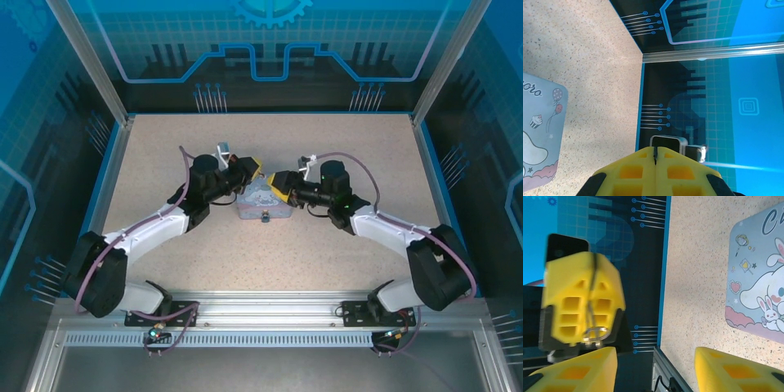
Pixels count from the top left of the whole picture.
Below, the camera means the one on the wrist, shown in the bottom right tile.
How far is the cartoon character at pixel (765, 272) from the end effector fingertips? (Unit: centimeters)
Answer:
14.3
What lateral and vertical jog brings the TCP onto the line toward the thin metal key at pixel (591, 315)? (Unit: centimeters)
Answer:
left: 4.2 / up: 0.8
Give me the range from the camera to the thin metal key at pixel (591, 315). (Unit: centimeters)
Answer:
11.2
